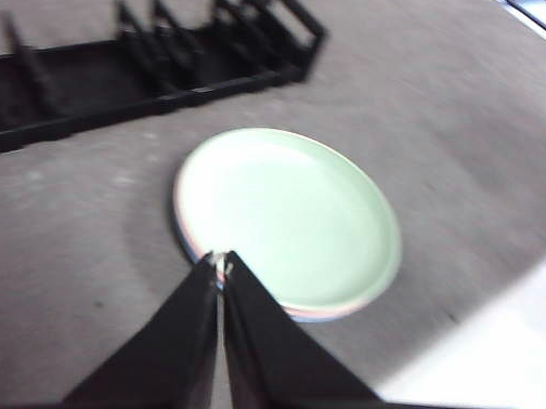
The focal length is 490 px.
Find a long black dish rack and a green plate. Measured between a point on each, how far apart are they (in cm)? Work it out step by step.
Long black dish rack: pixel (30, 94), depth ≈ 50.2 cm
Green plate: pixel (271, 195), depth ≈ 49.4 cm
Offset across the image ≈ 26.5 cm
Depth offset = 50.2 - 49.4 = 0.8 cm
Distance = √(offset across the image² + depth offset²) = √(26.5² + 0.8²) = 26.5 cm
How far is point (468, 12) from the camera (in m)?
0.897
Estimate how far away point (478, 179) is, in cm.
60.0
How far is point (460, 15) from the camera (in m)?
0.883
